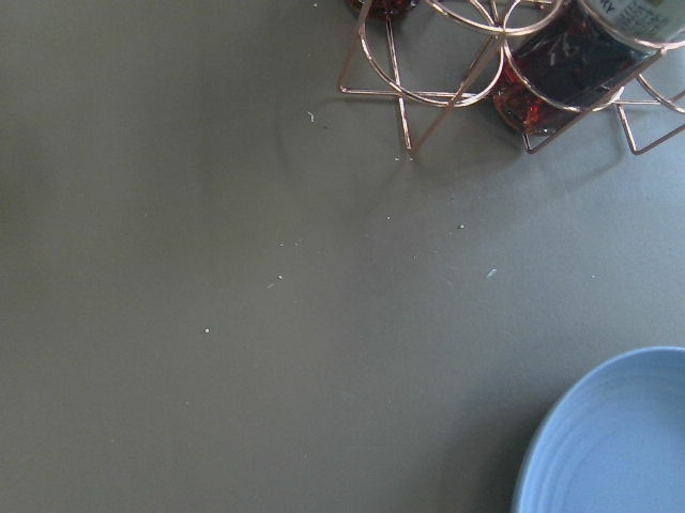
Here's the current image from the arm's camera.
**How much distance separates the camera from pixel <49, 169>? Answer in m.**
about 0.266 m

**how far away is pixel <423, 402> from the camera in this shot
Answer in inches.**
about 10.9 in

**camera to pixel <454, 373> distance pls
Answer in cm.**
about 28.7 cm

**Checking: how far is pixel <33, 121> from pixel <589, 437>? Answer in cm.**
about 36.2 cm

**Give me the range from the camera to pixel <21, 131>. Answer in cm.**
about 26.8 cm

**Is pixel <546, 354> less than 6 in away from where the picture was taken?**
no

